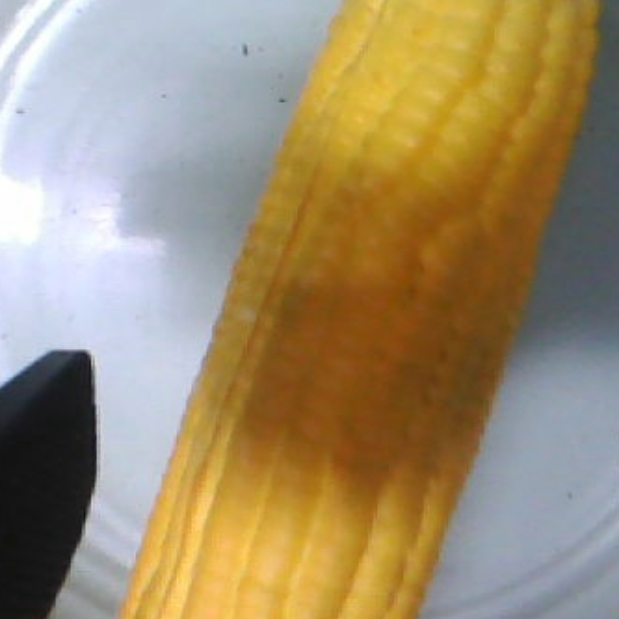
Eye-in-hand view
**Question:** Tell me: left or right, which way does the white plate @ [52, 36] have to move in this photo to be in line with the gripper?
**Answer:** right

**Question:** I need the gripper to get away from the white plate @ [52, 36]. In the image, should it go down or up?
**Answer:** down

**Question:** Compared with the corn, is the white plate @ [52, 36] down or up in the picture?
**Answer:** up

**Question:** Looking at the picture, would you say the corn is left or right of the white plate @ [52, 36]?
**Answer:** right

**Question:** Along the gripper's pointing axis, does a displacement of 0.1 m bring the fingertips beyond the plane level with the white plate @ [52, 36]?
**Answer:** yes

